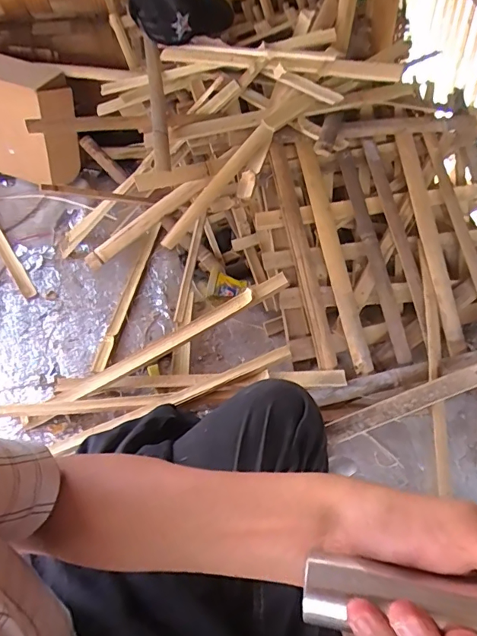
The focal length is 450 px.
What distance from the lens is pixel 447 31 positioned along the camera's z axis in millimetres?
2192

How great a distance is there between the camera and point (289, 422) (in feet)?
1.85

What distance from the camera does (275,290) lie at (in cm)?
82.9

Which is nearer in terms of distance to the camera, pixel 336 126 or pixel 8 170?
pixel 336 126

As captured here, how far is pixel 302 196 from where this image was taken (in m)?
0.88

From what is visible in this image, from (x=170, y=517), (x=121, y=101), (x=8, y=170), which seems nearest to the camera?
(x=170, y=517)

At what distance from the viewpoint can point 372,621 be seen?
0.20 metres

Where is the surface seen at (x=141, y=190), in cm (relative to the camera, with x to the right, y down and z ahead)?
(-20.3, -26.7, 92.7)

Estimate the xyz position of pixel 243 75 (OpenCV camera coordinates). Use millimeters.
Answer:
(11, -487, 876)

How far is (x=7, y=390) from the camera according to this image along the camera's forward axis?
818mm

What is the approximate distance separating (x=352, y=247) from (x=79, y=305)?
1.855ft

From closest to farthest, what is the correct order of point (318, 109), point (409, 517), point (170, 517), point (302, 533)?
point (409, 517) < point (302, 533) < point (170, 517) < point (318, 109)

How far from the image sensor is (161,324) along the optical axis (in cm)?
91.9

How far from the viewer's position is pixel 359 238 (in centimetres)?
87.8

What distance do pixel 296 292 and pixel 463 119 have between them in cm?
50.5

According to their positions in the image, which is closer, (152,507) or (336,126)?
(152,507)

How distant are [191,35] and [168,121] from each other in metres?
0.29

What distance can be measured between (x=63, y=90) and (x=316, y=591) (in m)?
1.14

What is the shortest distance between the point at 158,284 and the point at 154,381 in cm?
25.2

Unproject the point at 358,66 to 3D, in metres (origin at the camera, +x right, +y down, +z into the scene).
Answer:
(0.223, -0.468, 0.807)

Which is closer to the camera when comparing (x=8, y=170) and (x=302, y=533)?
(x=302, y=533)

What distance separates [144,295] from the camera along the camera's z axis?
95.2cm

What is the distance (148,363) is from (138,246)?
327mm
